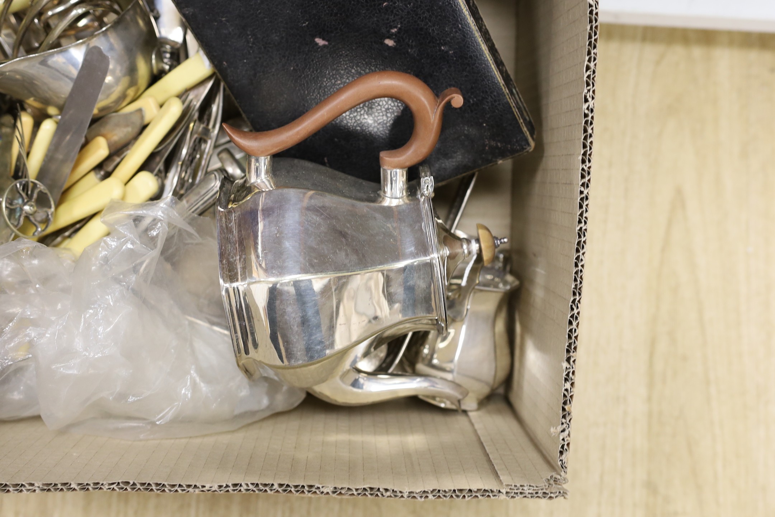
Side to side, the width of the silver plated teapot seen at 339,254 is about 19.3 cm.
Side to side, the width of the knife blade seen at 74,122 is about 1.9 cm.
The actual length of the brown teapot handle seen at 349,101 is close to 13.7 cm.
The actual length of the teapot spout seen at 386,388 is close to 10.6 cm.
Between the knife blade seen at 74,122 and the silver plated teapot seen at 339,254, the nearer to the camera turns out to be the silver plated teapot.
